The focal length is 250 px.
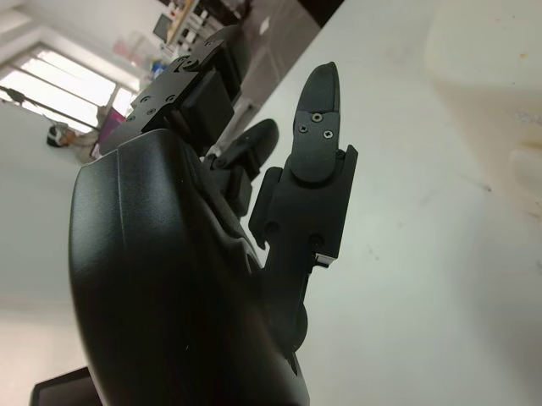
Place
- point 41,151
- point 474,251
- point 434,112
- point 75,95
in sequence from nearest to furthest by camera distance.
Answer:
point 474,251 < point 434,112 < point 41,151 < point 75,95

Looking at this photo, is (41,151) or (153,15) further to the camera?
(153,15)

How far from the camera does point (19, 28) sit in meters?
2.161

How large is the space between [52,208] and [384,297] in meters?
1.778

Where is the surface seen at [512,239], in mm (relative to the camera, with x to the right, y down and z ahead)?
(181, 32, 180)

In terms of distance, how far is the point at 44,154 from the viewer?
1549mm

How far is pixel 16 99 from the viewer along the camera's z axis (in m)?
1.551

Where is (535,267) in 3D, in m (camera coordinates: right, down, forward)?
(0.185, 0.049, 0.166)

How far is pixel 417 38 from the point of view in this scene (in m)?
0.293

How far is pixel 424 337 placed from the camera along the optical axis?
0.205m

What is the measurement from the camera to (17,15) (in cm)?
224.6

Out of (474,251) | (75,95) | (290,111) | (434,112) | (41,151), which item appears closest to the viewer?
(474,251)

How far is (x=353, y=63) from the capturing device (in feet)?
1.194

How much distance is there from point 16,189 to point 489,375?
6.263ft

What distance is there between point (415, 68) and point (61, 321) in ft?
5.389

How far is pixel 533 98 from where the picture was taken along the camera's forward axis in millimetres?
72

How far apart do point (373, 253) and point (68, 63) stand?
334.3cm

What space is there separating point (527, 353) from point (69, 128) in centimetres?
201.3

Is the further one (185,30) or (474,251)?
(185,30)

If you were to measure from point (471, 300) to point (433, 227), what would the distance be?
0.063 metres

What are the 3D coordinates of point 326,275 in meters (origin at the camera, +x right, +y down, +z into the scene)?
(0.073, 0.093, 0.296)

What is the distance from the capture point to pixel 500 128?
0.306 feet

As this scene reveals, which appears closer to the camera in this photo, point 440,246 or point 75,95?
point 440,246
